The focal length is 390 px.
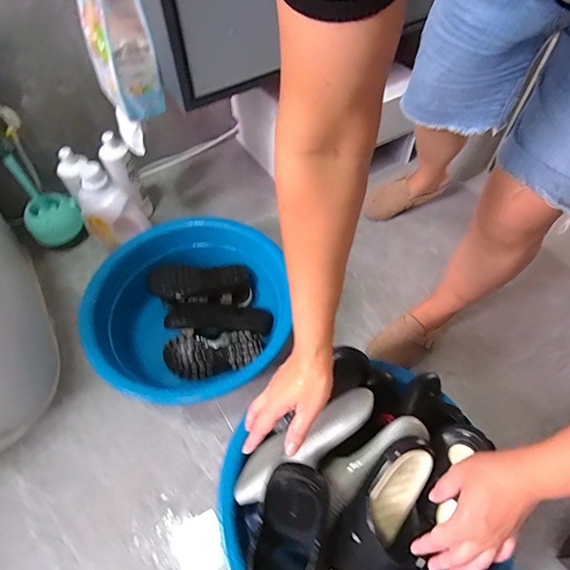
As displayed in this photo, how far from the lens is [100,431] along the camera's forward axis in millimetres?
851

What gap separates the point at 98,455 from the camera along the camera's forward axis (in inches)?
32.58

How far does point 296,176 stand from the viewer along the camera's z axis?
316 millimetres

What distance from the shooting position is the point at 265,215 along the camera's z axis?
1.24 meters

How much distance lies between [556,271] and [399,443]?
2.796ft

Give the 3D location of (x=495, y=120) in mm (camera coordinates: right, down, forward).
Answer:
(347, -270, 648)

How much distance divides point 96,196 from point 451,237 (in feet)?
3.15

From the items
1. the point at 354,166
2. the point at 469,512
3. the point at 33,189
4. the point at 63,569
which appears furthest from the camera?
the point at 33,189

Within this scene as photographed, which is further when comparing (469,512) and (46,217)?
(46,217)

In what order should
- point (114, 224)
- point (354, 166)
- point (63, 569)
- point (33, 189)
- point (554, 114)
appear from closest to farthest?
point (354, 166) → point (554, 114) → point (63, 569) → point (114, 224) → point (33, 189)

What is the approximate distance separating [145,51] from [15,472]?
87.5cm

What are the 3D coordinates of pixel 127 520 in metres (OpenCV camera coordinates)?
(-0.308, 0.460, 0.769)

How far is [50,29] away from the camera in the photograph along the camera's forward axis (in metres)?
1.02

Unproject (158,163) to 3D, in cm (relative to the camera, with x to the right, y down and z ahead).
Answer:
(-41.5, -40.1, 129.6)

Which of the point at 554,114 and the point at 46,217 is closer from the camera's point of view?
the point at 554,114

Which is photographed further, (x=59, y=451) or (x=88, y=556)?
(x=59, y=451)

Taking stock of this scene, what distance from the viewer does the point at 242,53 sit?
752 mm

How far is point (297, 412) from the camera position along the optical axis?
0.44 m

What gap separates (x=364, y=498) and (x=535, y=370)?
0.62 m

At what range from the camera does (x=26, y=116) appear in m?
1.04

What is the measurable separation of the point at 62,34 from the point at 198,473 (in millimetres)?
1148

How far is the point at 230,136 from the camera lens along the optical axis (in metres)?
1.41

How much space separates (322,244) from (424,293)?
0.79m
